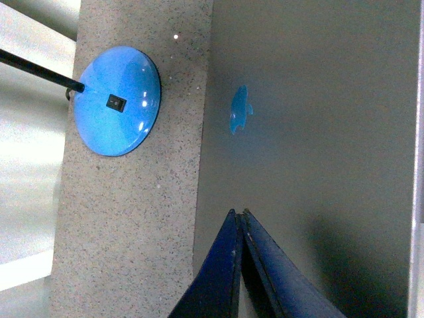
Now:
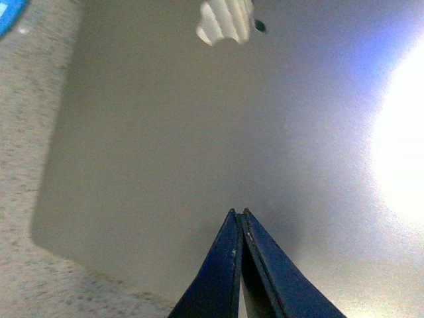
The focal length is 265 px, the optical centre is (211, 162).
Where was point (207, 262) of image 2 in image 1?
on the gripper
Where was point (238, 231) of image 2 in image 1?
on the gripper
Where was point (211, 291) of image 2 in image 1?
on the gripper
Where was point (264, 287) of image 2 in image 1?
on the gripper
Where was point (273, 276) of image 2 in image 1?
on the gripper
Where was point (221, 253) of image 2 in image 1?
on the gripper
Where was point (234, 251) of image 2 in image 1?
on the gripper
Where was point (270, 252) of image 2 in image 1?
on the gripper
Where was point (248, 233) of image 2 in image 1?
on the gripper
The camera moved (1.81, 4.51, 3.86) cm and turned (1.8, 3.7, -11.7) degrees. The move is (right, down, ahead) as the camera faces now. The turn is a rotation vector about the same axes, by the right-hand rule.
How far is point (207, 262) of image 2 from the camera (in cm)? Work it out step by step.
Match in image 1: it moves with the camera, so can't triangulate
Depth by eye ≈ 7.1 cm
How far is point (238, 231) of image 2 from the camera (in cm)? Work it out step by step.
Match in image 1: it moves with the camera, so can't triangulate
Depth by eye ≈ 8.4 cm
